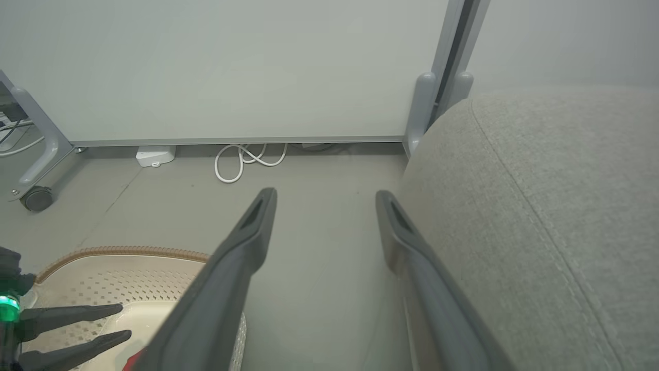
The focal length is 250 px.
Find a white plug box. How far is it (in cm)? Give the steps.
Pixel: (154, 155)
Opposite edges: (135, 157), (174, 155)
Span in the image = √((174 - 135)² + (157 - 155)²) = 39 px
Physical span ≈ 10.1 cm
Distance from the camera = focal length · physical span / span in the image = 250 · 10.1 / 39 = 64.7 cm
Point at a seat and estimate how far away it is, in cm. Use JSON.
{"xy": [540, 206], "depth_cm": 15.8}
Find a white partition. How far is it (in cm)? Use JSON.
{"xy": [231, 66], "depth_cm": 51.8}
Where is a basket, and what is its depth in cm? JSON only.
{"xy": [118, 252], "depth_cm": 33.8}
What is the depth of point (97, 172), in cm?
68.3
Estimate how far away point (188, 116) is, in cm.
60.5
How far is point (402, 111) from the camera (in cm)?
59.1
